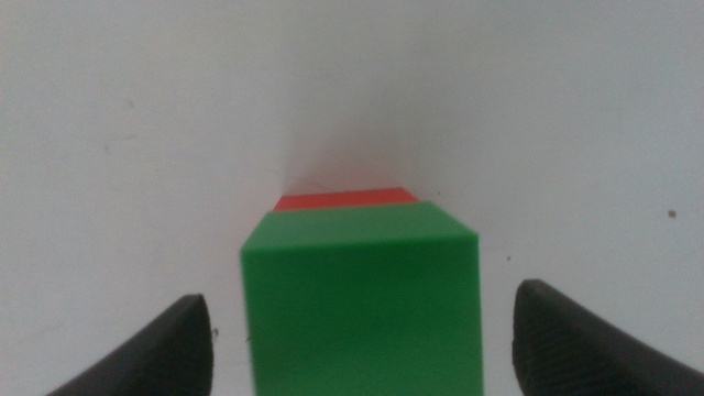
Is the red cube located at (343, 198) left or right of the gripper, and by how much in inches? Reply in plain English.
For the red cube located at (343, 198): 0.3 inches to the left.

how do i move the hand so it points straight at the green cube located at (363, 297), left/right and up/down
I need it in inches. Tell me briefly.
Adjust 0.0 inches to the left and 0.3 inches up.

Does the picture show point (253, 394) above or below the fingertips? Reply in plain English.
In the picture, point (253, 394) is below the fingertips.

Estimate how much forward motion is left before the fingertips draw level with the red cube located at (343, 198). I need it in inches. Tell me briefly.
Around 2.8 inches to go.

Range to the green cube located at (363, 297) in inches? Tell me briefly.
Close to 4.7 inches.

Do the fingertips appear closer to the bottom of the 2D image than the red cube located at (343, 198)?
Yes.

